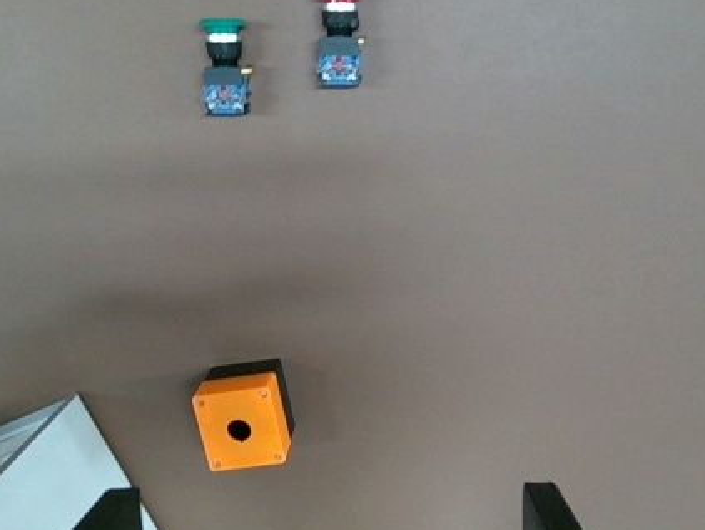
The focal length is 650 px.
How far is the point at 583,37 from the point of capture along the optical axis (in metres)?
0.543

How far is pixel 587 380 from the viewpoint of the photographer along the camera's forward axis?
62.9 cm

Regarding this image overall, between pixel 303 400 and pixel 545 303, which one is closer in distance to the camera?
pixel 545 303

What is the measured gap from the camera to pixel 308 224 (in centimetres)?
60.6

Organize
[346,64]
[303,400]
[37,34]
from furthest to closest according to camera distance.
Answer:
[303,400]
[37,34]
[346,64]

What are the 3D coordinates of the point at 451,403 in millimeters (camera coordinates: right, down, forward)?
(100, 139, 646)

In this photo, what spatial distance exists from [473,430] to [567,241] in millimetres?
213

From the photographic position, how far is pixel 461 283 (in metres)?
0.610

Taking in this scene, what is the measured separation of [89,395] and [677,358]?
0.590m

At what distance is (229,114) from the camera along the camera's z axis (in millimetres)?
558

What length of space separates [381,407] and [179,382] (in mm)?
205

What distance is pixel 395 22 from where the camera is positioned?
0.551 m

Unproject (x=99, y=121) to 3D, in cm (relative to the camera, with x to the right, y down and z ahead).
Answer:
(-22.9, -13.0, 59.2)

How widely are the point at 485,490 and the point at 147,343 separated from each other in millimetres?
377

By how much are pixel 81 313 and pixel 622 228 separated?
52.6 cm

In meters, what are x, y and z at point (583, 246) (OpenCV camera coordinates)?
(0.215, -0.017, 0.593)

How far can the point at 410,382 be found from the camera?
64.2 cm

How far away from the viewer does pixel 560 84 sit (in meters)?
0.555

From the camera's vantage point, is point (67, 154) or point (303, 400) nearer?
point (67, 154)

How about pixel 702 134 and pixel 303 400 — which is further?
pixel 303 400

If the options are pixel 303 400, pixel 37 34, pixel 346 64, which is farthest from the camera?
pixel 303 400

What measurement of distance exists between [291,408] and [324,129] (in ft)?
0.921

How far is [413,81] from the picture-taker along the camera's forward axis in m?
0.563
